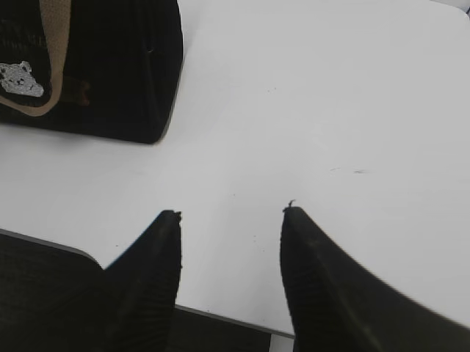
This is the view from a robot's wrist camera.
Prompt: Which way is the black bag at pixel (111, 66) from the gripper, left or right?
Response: left

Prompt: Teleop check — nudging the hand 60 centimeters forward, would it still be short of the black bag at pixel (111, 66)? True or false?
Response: False.

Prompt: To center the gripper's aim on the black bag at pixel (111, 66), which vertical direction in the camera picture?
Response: up

